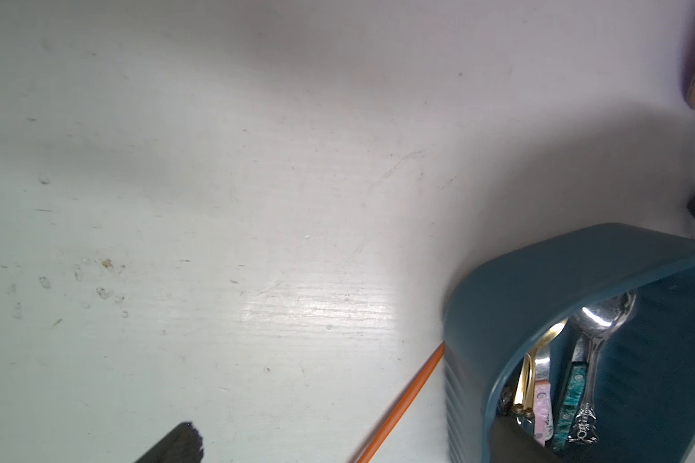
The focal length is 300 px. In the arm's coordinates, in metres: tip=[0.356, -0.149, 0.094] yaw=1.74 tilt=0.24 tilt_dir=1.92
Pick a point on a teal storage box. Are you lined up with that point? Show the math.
Teal storage box: at (652, 420)
Spot straight below the gripper: (314, 297)
Error right in the picture ≈ 0.261 m
Error up in the picture ≈ -0.121 m
Picture right, in the arm's axes = (cos(yaw), sin(yaw)) = (cos(1.74), sin(1.74)) = (-0.168, 0.986)
Picture up, in the arm's axes = (-sin(yaw), cos(yaw)) = (-0.986, -0.168)
Move = error right × picture right + error up × picture up = 0.261 × (-0.168, 0.986) + (-0.121) × (-0.986, -0.168) = (0.075, 0.278) m
New position = tip + move = (0.356, -0.149) + (0.075, 0.278) = (0.431, 0.129) m
Length of the move = √(0.075² + 0.278²) = 0.288 m
Lined up (within 0.02 m)? 0.288 ≥ 0.02, so no
